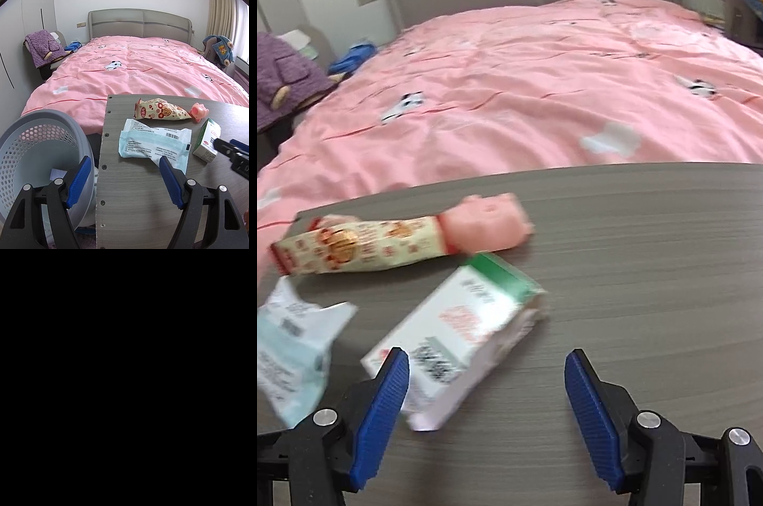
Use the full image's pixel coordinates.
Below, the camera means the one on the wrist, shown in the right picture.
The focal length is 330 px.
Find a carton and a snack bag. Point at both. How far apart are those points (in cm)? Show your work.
Carton: at (454, 336), depth ≈ 13.7 cm
Snack bag: at (358, 244), depth ≈ 19.1 cm
Offset across the image ≈ 7.9 cm
Depth offset = 19.1 − 13.7 = 5.4 cm
Total distance = √(offset across the image² + depth offset²) = √(7.9² + 5.4²) = 9.6 cm
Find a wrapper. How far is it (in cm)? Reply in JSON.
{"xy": [287, 351], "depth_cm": 14.3}
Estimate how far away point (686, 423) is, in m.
0.12
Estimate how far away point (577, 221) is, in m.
0.20
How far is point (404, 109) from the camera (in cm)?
55.0
